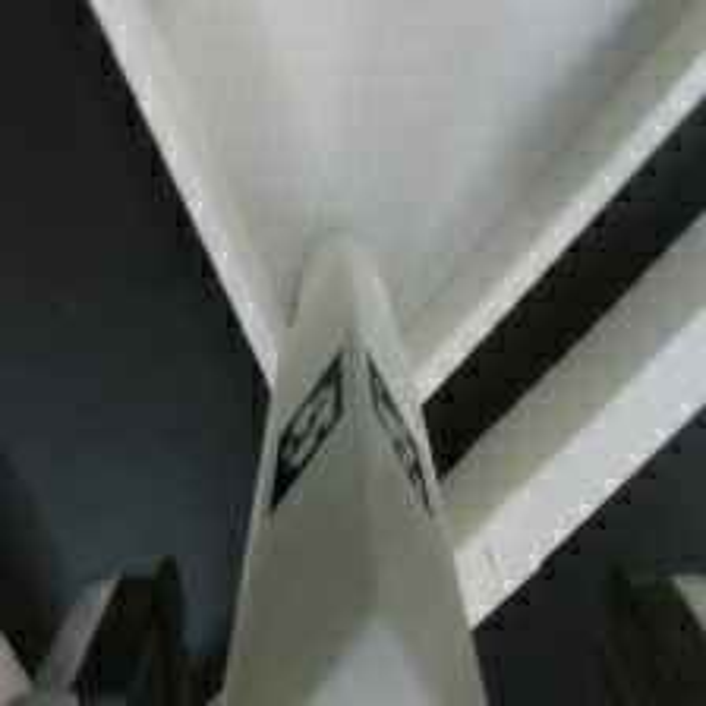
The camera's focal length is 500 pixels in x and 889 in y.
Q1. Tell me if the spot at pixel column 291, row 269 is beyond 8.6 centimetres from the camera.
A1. yes

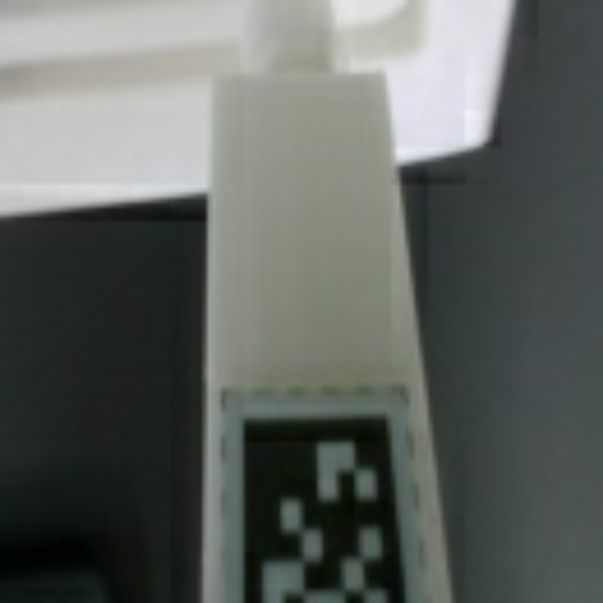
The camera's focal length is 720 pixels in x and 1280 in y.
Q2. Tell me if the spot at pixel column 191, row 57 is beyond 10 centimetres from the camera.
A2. yes

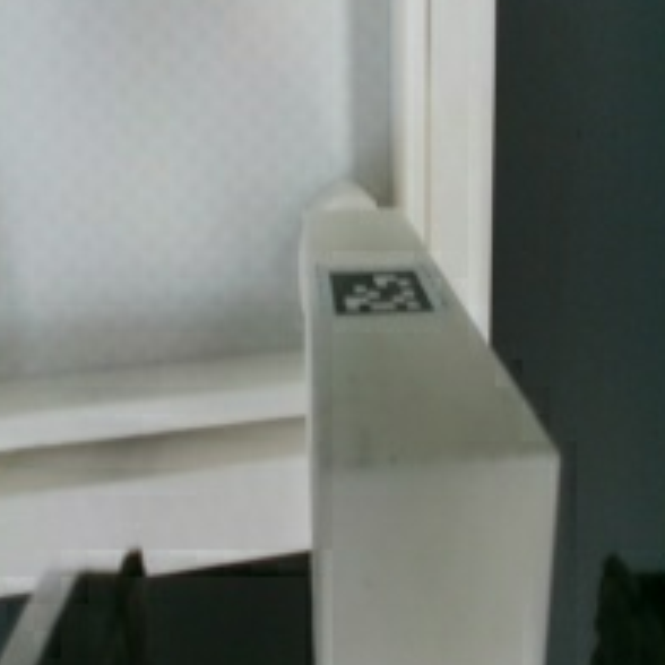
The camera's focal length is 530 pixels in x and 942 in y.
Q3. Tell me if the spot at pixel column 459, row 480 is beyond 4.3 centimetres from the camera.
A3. yes

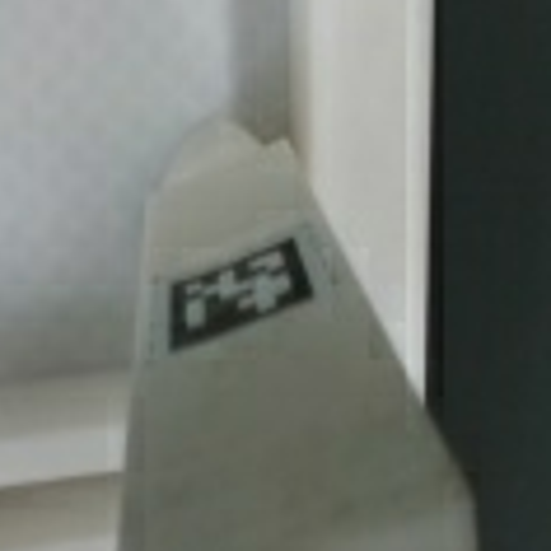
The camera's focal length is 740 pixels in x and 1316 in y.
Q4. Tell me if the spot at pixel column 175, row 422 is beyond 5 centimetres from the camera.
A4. yes

